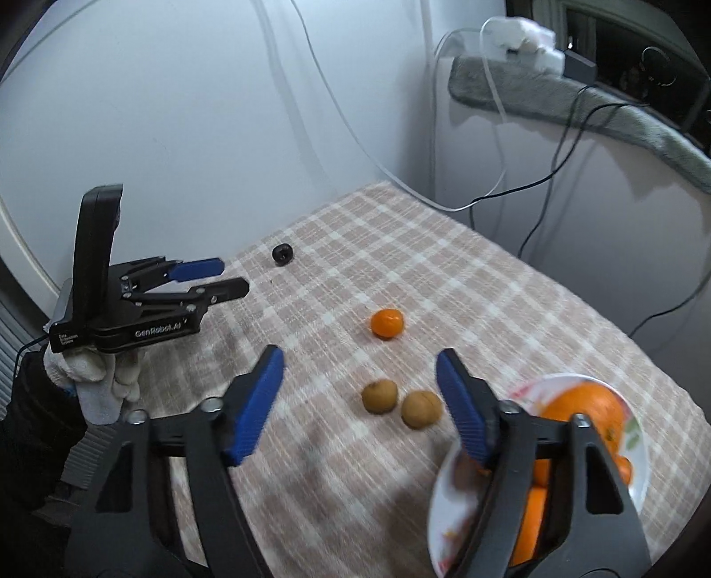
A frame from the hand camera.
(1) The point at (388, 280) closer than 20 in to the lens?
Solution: yep
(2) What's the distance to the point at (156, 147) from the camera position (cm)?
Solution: 20.1 cm
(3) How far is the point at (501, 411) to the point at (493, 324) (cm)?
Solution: 16.9 cm
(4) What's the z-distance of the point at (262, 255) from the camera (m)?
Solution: 0.324 m
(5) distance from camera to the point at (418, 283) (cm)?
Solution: 26.4 cm
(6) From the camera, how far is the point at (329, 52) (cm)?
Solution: 25.0 cm
